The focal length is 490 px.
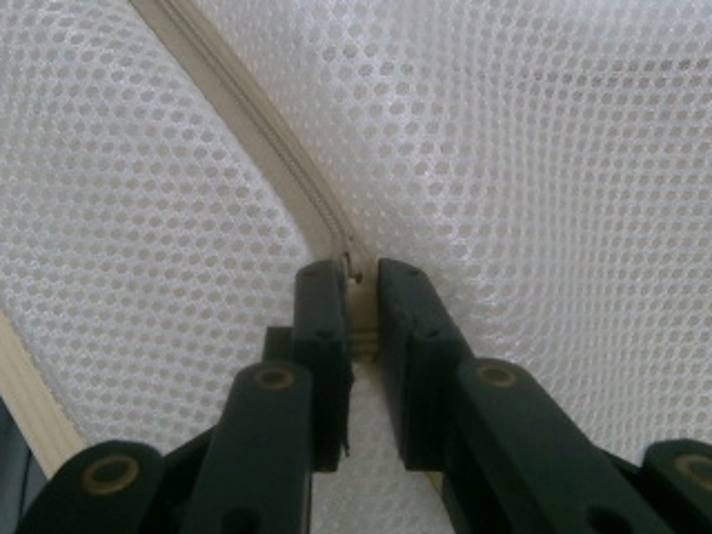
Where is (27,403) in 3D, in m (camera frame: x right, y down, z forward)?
(-0.110, 0.046, 0.152)

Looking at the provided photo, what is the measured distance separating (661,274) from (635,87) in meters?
0.05

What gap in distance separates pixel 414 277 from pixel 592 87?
0.09 m

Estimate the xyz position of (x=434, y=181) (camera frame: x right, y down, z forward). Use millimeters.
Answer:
(19, -21, 121)

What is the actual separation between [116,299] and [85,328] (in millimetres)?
24

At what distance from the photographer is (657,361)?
0.473ft

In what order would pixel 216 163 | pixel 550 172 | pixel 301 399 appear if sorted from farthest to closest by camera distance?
pixel 550 172, pixel 216 163, pixel 301 399

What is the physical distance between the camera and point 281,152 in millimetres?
98

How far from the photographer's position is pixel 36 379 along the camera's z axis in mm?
151

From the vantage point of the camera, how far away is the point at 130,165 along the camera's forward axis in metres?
0.09

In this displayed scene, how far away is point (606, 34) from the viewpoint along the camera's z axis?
141 mm

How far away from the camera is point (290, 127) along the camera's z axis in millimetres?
104

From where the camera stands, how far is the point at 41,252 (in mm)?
119

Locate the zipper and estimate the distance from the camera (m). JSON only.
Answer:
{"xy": [254, 123], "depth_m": 0.099}

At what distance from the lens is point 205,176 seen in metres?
0.09

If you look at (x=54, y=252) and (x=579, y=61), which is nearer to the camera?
(x=54, y=252)

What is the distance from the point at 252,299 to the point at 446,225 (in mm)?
53
